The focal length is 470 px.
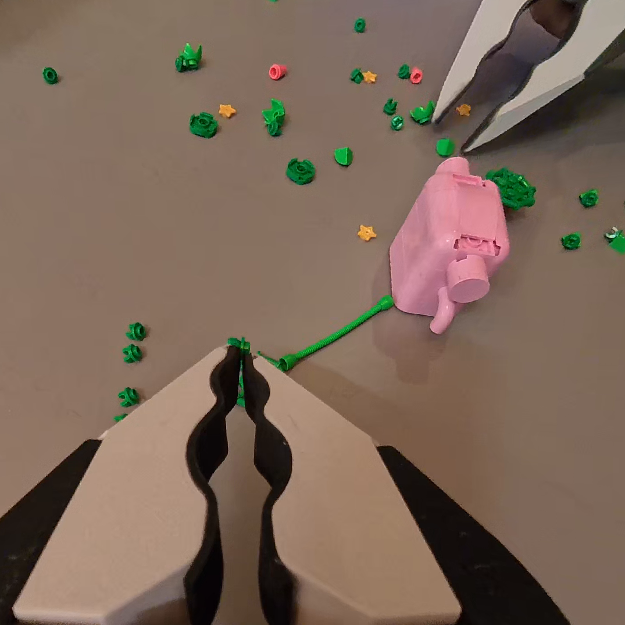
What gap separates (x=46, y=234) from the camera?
22.3 cm

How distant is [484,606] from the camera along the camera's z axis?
0.206 ft

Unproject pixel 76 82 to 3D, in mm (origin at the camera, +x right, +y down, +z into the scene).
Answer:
(-142, -130, 291)

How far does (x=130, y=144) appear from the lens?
0.272 m

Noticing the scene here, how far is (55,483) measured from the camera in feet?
0.248

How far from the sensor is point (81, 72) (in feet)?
0.973

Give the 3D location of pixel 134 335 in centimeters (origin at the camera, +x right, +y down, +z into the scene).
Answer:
(-7.9, 1.2, 19.7)

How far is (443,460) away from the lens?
0.675ft

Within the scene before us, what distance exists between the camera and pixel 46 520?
0.220 feet

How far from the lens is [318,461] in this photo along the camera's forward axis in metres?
0.089

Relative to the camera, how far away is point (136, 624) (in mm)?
54

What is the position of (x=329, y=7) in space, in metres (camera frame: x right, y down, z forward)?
(0.006, -0.216, 0.406)
